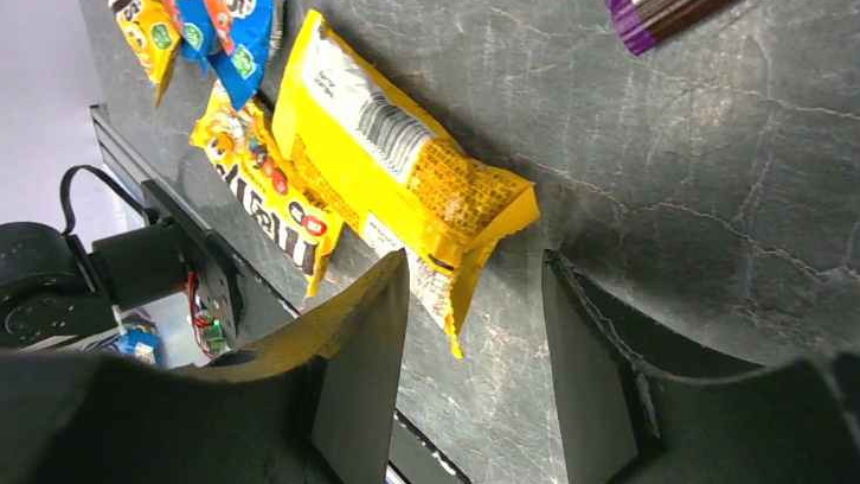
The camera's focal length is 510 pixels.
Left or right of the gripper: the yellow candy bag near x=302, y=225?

left

